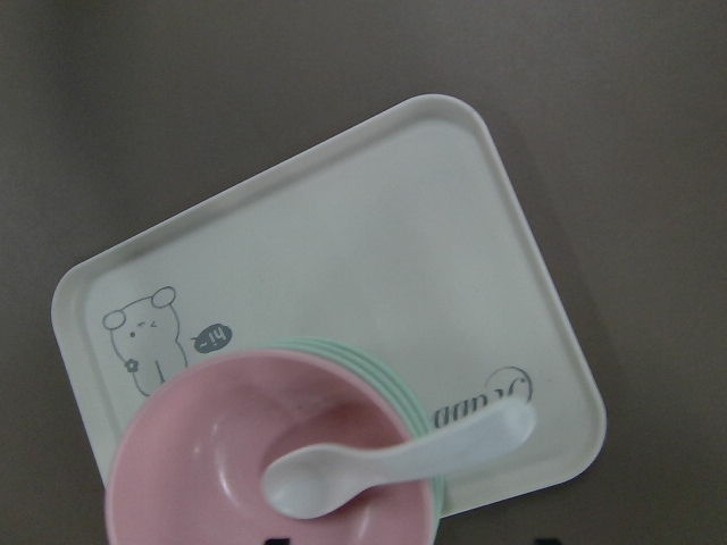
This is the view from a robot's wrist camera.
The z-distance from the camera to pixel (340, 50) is 315 millimetres.
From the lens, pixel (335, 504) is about 243 millimetres away.
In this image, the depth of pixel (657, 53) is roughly 271 millimetres.
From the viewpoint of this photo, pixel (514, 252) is 286 millimetres away.
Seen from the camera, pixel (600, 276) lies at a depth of 276 millimetres.
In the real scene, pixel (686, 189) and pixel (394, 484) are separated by 206 millimetres, point to point.
